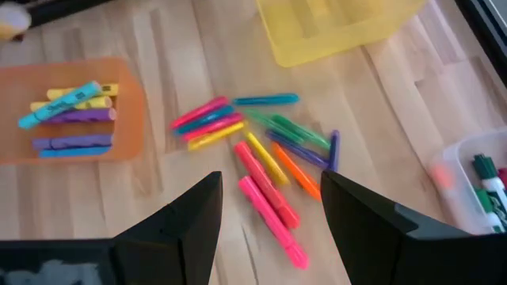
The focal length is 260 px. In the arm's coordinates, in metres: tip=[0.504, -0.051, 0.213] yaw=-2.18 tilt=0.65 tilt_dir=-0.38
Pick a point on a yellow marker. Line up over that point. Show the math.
Yellow marker: pixel (282, 180)
Spot straight below the gripper: (290, 202)
Error right in the image ≈ -0.009 m
Error up in the image ≈ 0.025 m
Image right, in the arm's axes = (cos(yaw), sin(yaw)) = (cos(-2.18), sin(-2.18)) = (-0.572, -0.820)
Image up, in the arm's axes = (-sin(yaw), cos(yaw)) = (0.820, -0.572)
Move = error right · image right + error up · image up = -0.009 · (-0.572, -0.820) + 0.025 · (0.820, -0.572) = (0.026, -0.007) m
Goal = tip + move = (0.504, -0.051) + (0.026, -0.007) = (0.530, -0.058) m
Distance to move = √(0.026² + (-0.007)²) = 0.027 m
Lined up already (within 0.02 m)? 0.027 ≥ 0.02, so no
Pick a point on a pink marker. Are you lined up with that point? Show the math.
Pink marker: pixel (298, 256)
Spot straight below the gripper: (290, 202)
Error right in the image ≈ 0.007 m
Error up in the image ≈ -0.061 m
Image right, in the arm's axes = (cos(yaw), sin(yaw)) = (cos(-2.18), sin(-2.18)) = (-0.572, -0.820)
Image up, in the arm's axes = (-sin(yaw), cos(yaw)) = (0.820, -0.572)
Move = error right · image right + error up · image up = 0.007 · (-0.572, -0.820) + (-0.061) · (0.820, -0.572) = (-0.054, 0.029) m
Goal = tip + move = (0.504, -0.051) + (-0.054, 0.029) = (0.450, -0.022) m
Distance to move = √((-0.054)² + 0.029²) = 0.061 m
Lined up (within 0.02 m)? 0.061 ≥ 0.02, so no
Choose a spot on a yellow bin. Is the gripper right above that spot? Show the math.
Yellow bin: pixel (322, 38)
Spot straight below the gripper: (290, 202)
Error right in the image ≈ 0.046 m
Error up in the image ≈ 0.187 m
Image right, in the arm's axes = (cos(yaw), sin(yaw)) = (cos(-2.18), sin(-2.18)) = (-0.572, -0.820)
Image up, in the arm's axes = (-sin(yaw), cos(yaw)) = (0.820, -0.572)
Move = error right · image right + error up · image up = 0.046 · (-0.572, -0.820) + 0.187 · (0.820, -0.572) = (0.127, -0.145) m
Goal = tip + move = (0.504, -0.051) + (0.127, -0.145) = (0.631, -0.196) m
Distance to move = √(0.127² + (-0.145)²) = 0.193 m
Lined up (within 0.02 m)? 0.193 ≥ 0.02, so no
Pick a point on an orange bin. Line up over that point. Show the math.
Orange bin: pixel (27, 80)
Spot straight below the gripper: (290, 202)
Error right in the image ≈ -0.360 m
Error up in the image ≈ 0.165 m
Image right, in the arm's axes = (cos(yaw), sin(yaw)) = (cos(-2.18), sin(-2.18)) = (-0.572, -0.820)
Image up, in the arm's axes = (-sin(yaw), cos(yaw)) = (0.820, -0.572)
Move = error right · image right + error up · image up = -0.360 · (-0.572, -0.820) + 0.165 · (0.820, -0.572) = (0.341, 0.201) m
Goal = tip + move = (0.504, -0.051) + (0.341, 0.201) = (0.845, 0.150) m
Distance to move = √(0.341² + 0.201²) = 0.396 m
Lined up already (within 0.02 m)? 0.396 ≥ 0.02, so no
